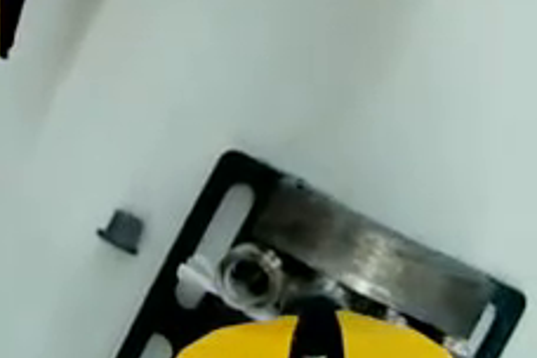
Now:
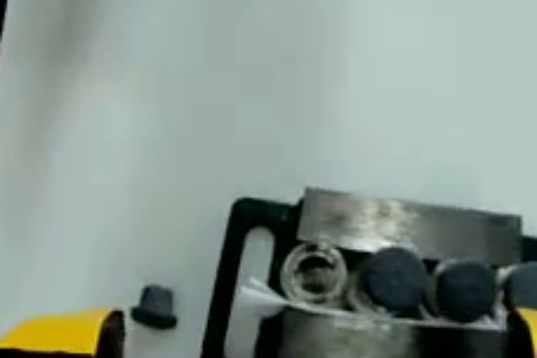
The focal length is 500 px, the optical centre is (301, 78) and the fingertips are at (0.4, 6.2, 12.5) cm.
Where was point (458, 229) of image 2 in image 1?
[422, 279]
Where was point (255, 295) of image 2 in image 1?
[193, 275]
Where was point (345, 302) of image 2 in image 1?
[278, 307]
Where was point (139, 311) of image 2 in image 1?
[108, 234]
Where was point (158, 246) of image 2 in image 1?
[148, 169]
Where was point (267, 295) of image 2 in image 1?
[204, 278]
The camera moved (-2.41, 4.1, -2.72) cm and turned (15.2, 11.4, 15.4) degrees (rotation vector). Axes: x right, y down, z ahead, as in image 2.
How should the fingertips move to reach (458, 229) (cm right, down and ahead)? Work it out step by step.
Same point in image 1: (422, 279)
Lens distortion: large, but it has little effect on this depth
Without the rotation = (422, 279) rotated by (-15.2, -11.4, -15.4) degrees = (403, 409)
Shift in y = 409 − 229 = 180 px
Pixels from centre = 409 − 78 = 331 px
Depth = (focal length × move down − pixels from centre × move ahead) / shift = (500 × 4.1 − 331 × (-2.72)) / 180 = (2050 − (-900.32)) / 180 = 2950.32 / 180 = 16.4 cm
Right of the camera ≈ 5.5 cm
Down from the camera ≈ 5.3 cm
From the fingertips = (right, down, depth) − fingertips = (5.5, 5.3, 16.4) − (0.4, 6.2, 12.5) = (5.1, -0.9, 3.9) cm
If I closed now, would that point be between the fingertips? no
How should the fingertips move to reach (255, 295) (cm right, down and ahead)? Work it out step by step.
Same point in image 1: (193, 275)
Lens distortion: large, but it has little effect on this depth
Without the rotation = (193, 275) rotated by (-15.2, -11.4, -15.4) degrees = (146, 513)
Shift in y = 513 − 295 = 218 px
Pixels from centre = 513 − 78 = 435 px
Depth = (focal length × move down − pixels from centre × move ahead) / shift = (500 × 4.1 − 435 × (-2.72)) / 218 = (2050 − (-1183.2)) / 218 = 3233.2 / 218 = 14.8 cm
Right of the camera ≈ -1.5 cm
Down from the camera ≈ 6.9 cm
From the fingertips = (right, down, depth) − fingertips = (-1.5, 6.9, 14.8) − (0.4, 6.2, 12.5) = (-1.9, 0.7, 2.3) cm
If I closed now, would that point be between the fingertips? no
